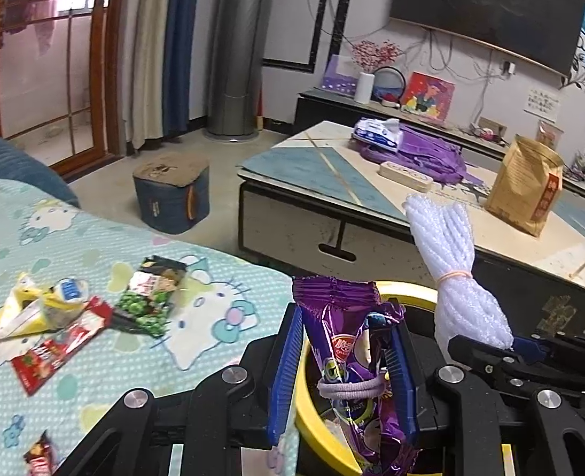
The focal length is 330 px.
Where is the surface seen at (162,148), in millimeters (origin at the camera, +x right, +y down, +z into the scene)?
(-905, -596, 2075)

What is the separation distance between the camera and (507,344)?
0.175 metres

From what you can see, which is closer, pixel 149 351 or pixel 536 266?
pixel 149 351

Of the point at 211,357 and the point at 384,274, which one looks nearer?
the point at 211,357

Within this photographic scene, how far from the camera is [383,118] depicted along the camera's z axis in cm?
177.0

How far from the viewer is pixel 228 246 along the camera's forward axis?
4.274ft

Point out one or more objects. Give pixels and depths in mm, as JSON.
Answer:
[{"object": "bed", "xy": [210, 301], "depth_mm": 277}, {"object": "purple wrapper", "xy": [355, 366], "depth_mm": 104}]

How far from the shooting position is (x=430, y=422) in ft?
0.204

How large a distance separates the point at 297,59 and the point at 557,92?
185.0 centimetres

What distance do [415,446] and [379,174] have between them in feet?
3.115

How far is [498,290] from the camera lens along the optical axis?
2.293 ft

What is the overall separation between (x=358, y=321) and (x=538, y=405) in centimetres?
6.8

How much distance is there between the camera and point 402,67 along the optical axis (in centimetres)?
189.3

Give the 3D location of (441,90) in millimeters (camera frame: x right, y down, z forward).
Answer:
(938, -967, 1829)

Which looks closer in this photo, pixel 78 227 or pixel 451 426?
pixel 451 426

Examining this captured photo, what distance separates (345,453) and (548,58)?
2260mm

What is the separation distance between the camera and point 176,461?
0.144 metres

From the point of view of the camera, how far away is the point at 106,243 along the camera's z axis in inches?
13.14
